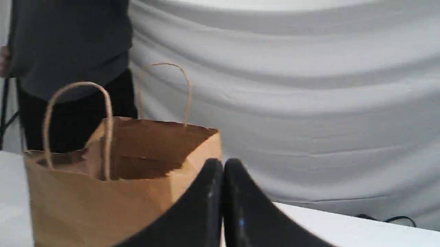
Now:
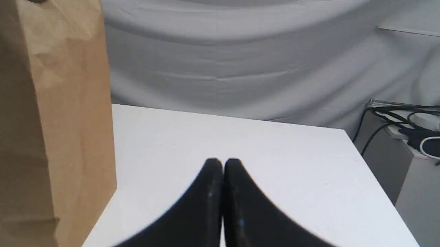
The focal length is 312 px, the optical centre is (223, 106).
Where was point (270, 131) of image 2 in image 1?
[372, 235]
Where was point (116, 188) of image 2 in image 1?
out of view
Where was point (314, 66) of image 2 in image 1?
[421, 144]
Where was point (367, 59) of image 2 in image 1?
out of view
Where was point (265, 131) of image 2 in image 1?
[367, 234]
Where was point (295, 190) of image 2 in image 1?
out of view
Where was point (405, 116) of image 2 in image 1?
out of view
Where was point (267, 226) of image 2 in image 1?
on the gripper
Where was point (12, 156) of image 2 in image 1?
out of view
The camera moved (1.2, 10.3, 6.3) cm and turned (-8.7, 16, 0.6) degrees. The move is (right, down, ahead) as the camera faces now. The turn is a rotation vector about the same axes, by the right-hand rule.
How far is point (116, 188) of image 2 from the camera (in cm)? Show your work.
Same point in image 1: out of view, so can't triangulate
Depth ~ 46.5 cm
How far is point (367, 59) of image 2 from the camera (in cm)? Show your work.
Same point in image 1: out of view, so can't triangulate
Depth ~ 126.7 cm
